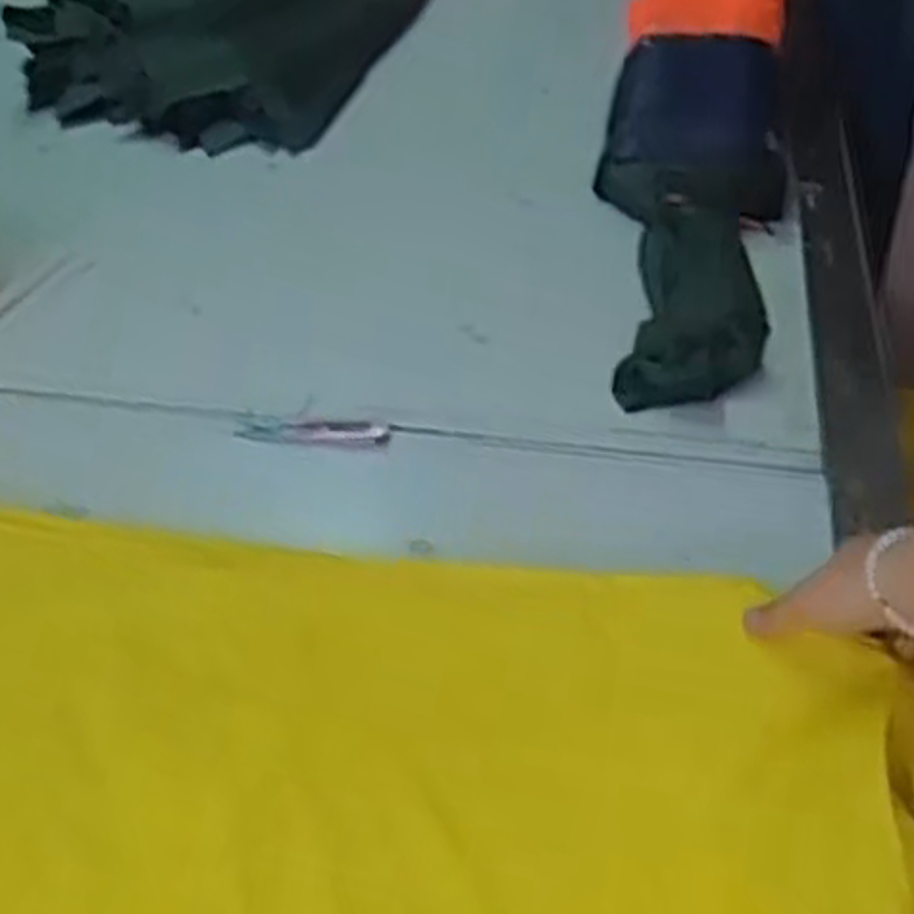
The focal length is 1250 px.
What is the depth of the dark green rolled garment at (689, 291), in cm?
92.3
